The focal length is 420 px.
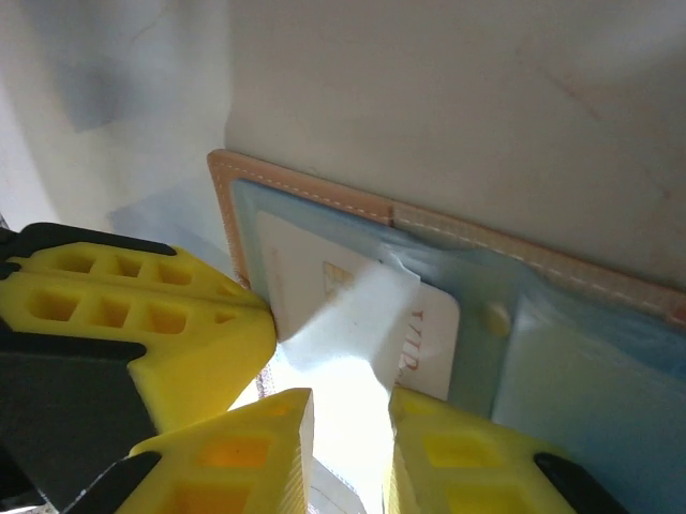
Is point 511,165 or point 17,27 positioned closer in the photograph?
point 511,165

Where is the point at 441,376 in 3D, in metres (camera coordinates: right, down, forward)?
(0.020, 0.024, 0.084)

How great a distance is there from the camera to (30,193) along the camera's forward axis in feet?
1.063

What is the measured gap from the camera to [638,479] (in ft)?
0.220

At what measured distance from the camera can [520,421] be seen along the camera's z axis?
0.255 ft

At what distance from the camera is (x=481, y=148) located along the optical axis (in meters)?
0.063

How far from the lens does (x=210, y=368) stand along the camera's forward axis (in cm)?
10.2

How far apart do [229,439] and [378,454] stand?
0.054m

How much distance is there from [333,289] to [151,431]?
0.054m

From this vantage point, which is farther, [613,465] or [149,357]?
[149,357]

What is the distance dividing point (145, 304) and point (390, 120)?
7.4 cm

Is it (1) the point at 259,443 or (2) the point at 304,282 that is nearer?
(1) the point at 259,443

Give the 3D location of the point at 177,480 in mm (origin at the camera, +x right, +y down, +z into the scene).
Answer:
(-23, 31, 58)

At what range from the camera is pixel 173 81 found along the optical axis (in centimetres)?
11.1

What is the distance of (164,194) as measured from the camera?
5.90 inches

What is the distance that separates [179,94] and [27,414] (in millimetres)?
84

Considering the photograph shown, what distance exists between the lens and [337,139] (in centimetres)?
8.1

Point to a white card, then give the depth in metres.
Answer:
(354, 321), 0.093 metres
